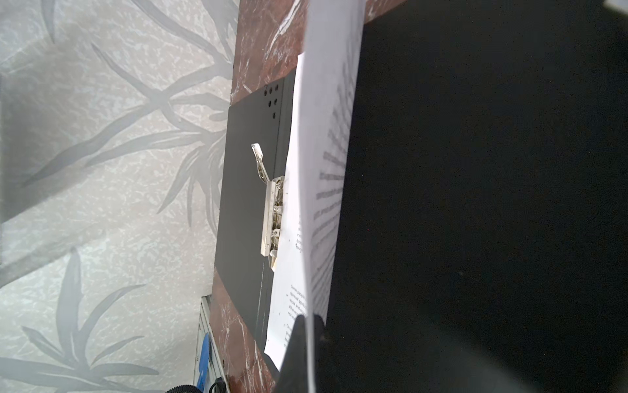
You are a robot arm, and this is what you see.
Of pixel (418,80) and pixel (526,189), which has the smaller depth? I'd say pixel (526,189).
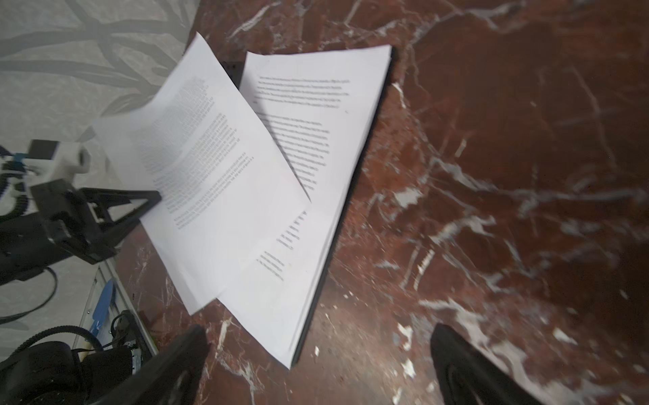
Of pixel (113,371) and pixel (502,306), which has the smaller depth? I'd say pixel (502,306).
